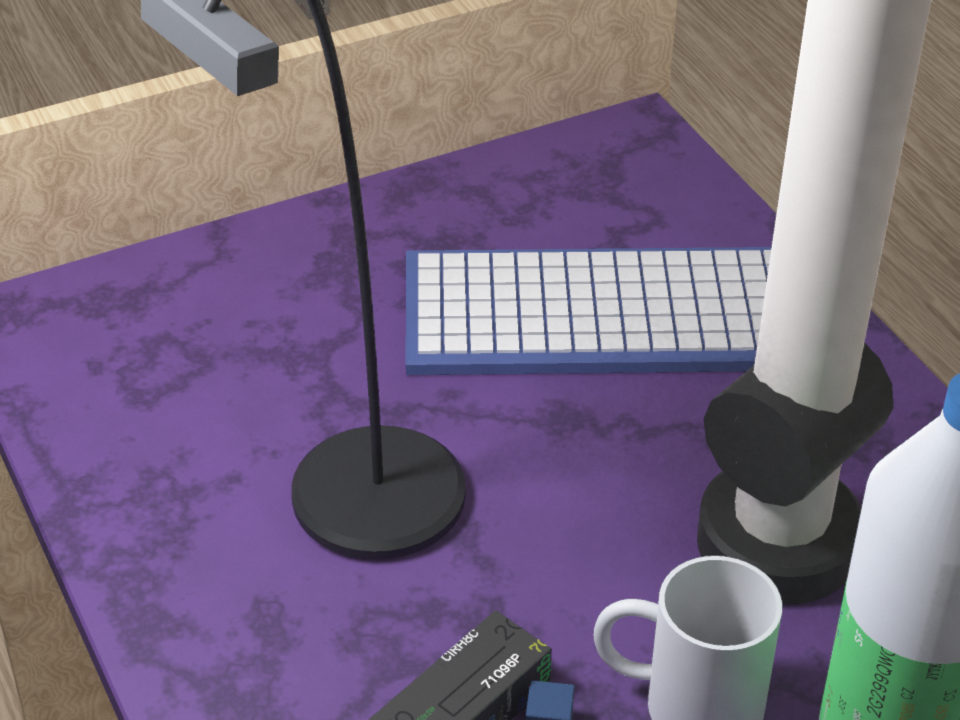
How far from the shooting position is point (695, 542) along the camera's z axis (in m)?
1.294

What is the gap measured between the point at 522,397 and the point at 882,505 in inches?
17.48

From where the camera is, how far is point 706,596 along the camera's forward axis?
1.174 m

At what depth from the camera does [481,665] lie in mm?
1170

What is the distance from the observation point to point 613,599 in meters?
1.257

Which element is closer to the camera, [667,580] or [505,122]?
[667,580]

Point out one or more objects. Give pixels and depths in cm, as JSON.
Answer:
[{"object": "mug", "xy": [709, 616], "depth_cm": 118.7}]

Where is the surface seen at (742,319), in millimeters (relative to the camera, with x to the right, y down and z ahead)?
(194, -30, 1435)

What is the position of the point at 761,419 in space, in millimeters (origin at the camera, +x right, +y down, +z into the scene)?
(169, 36, 1166)

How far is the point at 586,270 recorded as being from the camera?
147.5 cm

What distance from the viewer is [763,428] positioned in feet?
3.834

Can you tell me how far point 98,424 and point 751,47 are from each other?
6.223 feet

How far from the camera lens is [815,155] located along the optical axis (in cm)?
104.4

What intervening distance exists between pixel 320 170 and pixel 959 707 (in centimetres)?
72.5

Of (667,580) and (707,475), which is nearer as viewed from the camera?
(667,580)

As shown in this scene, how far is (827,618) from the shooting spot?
4.088 feet

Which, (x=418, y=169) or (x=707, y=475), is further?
(x=418, y=169)

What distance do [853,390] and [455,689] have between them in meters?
0.299
